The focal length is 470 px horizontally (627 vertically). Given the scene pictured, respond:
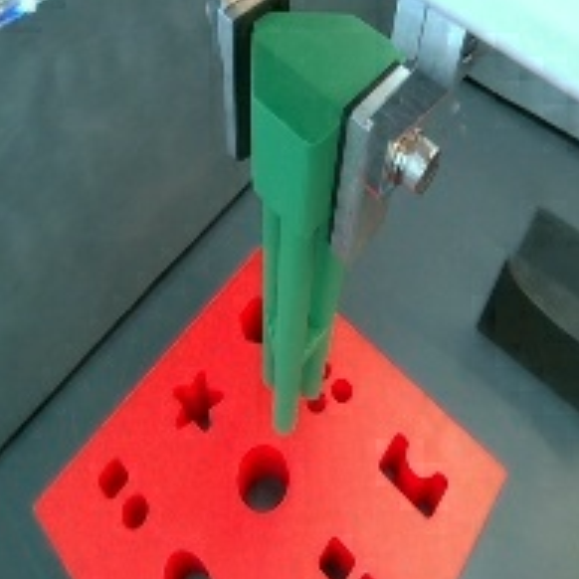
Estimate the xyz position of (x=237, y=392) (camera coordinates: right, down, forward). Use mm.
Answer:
(-39, 57, 349)

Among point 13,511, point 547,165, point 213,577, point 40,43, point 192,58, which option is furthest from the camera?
point 547,165

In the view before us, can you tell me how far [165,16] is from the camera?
0.398m

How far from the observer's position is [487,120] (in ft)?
1.793

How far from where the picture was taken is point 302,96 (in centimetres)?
11.7

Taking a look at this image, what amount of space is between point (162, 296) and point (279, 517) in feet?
0.690

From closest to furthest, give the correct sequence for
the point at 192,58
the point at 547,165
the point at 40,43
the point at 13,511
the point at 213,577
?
the point at 213,577
the point at 40,43
the point at 13,511
the point at 192,58
the point at 547,165

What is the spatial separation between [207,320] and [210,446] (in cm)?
7.9

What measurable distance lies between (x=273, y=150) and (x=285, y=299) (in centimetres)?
4.6

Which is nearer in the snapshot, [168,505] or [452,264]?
[168,505]

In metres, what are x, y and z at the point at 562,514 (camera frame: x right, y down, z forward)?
(0.204, 0.127, 0.358)

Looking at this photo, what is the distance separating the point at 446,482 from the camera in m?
0.322

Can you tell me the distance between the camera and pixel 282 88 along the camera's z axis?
119mm

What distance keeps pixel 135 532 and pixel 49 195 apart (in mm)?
205

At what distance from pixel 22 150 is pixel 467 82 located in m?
0.496

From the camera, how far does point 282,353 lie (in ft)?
0.587

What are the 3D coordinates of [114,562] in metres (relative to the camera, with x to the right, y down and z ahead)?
(-0.113, 0.132, 0.298)

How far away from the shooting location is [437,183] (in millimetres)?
505

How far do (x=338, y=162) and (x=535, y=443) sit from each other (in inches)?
13.44

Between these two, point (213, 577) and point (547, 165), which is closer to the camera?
point (213, 577)

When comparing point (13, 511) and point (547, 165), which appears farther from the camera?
point (547, 165)

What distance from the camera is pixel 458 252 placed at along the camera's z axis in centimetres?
46.6

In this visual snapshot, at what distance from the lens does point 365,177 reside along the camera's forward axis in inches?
4.57
